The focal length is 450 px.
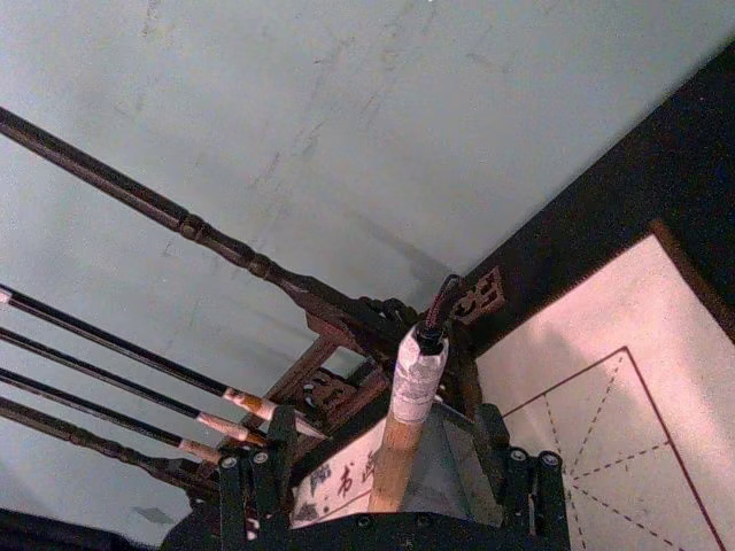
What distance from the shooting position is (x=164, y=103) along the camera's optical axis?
30.9cm

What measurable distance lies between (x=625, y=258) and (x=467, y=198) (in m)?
0.128

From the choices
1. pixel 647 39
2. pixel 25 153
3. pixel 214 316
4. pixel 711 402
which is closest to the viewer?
pixel 711 402

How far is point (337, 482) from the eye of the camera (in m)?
0.392

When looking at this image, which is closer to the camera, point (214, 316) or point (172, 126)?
point (172, 126)

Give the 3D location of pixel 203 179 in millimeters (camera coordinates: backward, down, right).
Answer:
(-346, -74, -124)

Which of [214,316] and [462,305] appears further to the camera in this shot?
[214,316]

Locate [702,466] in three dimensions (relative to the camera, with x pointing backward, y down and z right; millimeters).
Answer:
(-170, 72, 128)

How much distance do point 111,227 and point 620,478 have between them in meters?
0.398

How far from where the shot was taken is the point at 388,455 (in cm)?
16.2

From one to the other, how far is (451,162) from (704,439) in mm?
221

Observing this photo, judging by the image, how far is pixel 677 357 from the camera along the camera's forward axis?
196 millimetres

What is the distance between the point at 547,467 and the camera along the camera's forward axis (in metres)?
0.133

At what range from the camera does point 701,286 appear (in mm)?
199

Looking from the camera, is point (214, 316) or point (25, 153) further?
point (214, 316)

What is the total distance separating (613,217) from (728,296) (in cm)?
9.0

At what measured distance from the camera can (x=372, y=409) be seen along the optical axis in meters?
0.398

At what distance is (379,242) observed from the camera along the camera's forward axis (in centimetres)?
37.6

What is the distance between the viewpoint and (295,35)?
27.6 centimetres

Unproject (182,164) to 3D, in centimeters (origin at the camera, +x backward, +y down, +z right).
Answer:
(-33.9, -8.4, -13.8)

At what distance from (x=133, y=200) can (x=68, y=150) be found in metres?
0.036

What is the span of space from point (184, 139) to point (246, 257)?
13.7 centimetres

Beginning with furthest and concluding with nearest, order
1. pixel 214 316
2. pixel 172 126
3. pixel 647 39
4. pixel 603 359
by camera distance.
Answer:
1. pixel 214 316
2. pixel 172 126
3. pixel 647 39
4. pixel 603 359
